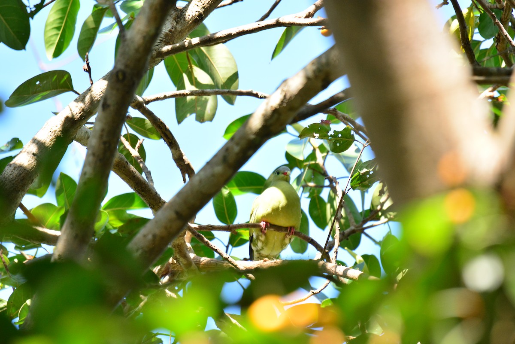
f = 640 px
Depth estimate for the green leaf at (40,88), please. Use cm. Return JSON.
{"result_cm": 154}
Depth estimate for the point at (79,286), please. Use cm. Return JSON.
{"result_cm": 71}
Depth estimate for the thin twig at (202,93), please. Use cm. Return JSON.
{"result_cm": 152}
